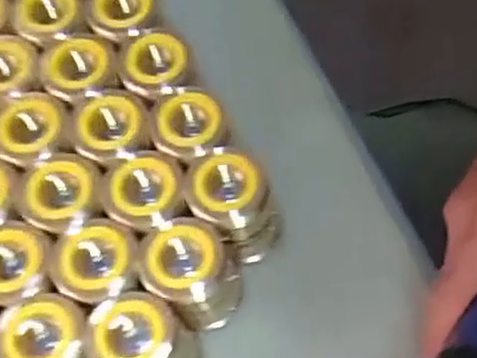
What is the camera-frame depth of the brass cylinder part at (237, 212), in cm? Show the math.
Edge pixels: (192, 161), (274, 242)
True span across the view ≈ 6.2 cm
Span in pixels = √((274 - 192)² + (242 - 161)²) = 115 px
Focal length ≈ 670 px
Distance from the camera = focal length × true span / span in pixels = 670 × 6.2 / 115 = 36.1 cm
